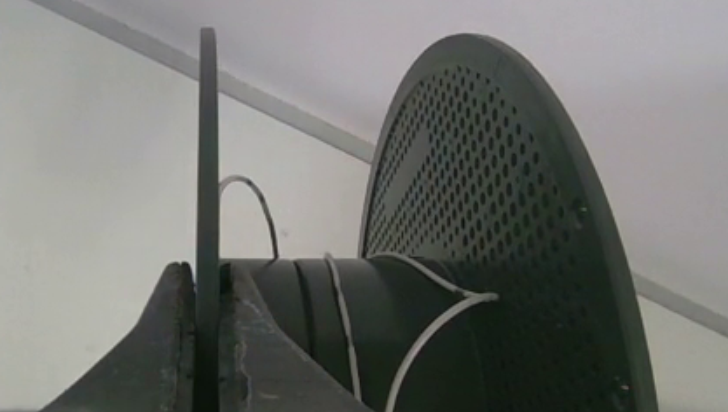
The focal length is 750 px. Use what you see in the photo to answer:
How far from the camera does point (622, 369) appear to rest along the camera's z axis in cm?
13.1

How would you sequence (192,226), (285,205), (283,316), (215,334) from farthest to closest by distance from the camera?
1. (285,205)
2. (192,226)
3. (283,316)
4. (215,334)

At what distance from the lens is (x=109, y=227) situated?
0.536 m

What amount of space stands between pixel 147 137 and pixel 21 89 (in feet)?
0.346

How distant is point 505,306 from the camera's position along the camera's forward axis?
0.165 metres

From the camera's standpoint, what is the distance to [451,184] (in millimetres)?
196

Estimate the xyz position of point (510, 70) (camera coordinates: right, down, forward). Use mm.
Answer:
(31, -29, 171)

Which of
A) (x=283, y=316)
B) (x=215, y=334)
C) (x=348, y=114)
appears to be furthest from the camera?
(x=348, y=114)

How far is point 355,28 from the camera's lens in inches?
23.66

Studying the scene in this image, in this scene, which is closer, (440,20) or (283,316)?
(283,316)

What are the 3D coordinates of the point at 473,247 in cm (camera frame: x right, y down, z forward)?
(2.4, 0.9, 18.1)

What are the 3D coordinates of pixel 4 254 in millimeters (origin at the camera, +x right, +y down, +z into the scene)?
(-251, 34, 488)

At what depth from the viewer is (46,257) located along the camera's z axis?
50.2 cm

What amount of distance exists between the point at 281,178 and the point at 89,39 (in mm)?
201

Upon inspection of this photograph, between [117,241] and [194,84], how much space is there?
0.167m

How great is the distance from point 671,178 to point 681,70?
12.4 centimetres

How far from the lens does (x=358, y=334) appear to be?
0.574ft

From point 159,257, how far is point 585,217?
1.478 ft

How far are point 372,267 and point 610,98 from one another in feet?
1.556

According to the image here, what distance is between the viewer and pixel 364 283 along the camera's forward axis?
186mm

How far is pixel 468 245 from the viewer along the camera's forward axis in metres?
0.184

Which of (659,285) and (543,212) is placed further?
(659,285)

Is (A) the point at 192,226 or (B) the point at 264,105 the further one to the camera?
(B) the point at 264,105
